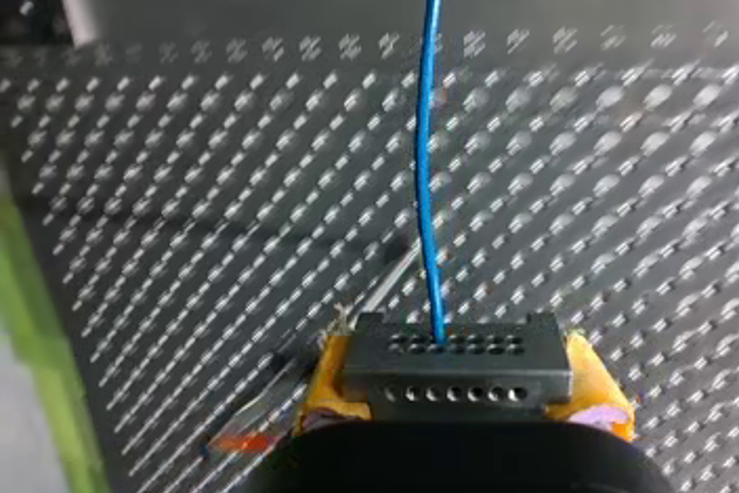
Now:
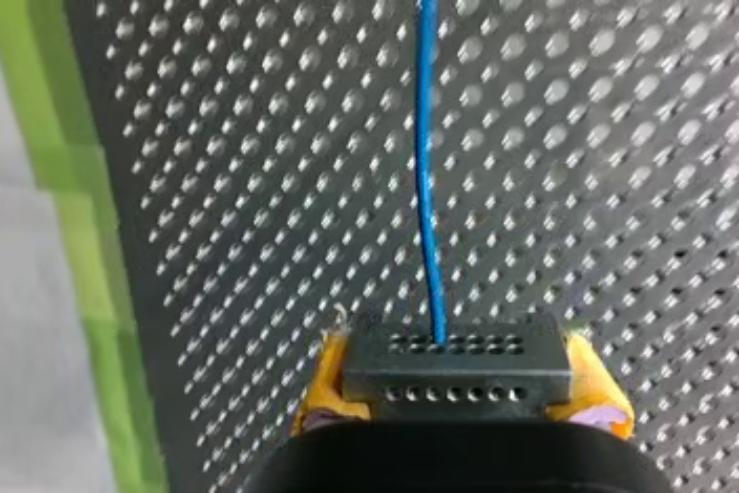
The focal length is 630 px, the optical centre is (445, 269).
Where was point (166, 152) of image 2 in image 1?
[117, 350]
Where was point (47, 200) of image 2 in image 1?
[24, 370]
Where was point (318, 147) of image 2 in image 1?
[236, 361]
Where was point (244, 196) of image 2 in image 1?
[179, 388]
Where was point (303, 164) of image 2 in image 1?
[225, 371]
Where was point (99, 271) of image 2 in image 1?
[67, 426]
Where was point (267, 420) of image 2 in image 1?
out of view
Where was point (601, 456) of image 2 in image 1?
on the gripper
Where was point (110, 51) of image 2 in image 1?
[69, 273]
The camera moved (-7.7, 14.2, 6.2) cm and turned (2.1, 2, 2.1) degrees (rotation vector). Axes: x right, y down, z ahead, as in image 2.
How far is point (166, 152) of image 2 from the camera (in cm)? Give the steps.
Match in image 1: (117, 350)
Lens distortion: small
Corrected for the turn = (117, 350) rotated by (-2.1, -2, -2.1) degrees = (90, 388)
Shift in y = 388 - 152 = 236 px
Pixels from centre = 388 - 269 = 119 px
Depth = (focal length * move down - pixels from centre * move ahead) / shift = (630 * 14.2 - 119 * 6.2) / 236 = (8946 - 737.8) / 236 = 8208.2 / 236 = 34.8 cm
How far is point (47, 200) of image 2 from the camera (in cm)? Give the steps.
Match in image 1: (24, 370)
Lens distortion: small
Corrected for the turn = (24, 370) rotated by (-2.1, -2, -2.1) degrees = (-7, 413)
Shift in y = 413 - 200 = 213 px
Pixels from centre = 413 - 269 = 144 px
Depth = (focal length * move down - pixels from centre * move ahead) / shift = (630 * 14.2 - 144 * 6.2) / 213 = (8946 - 892.8) / 213 = 8053.2 / 213 = 37.8 cm
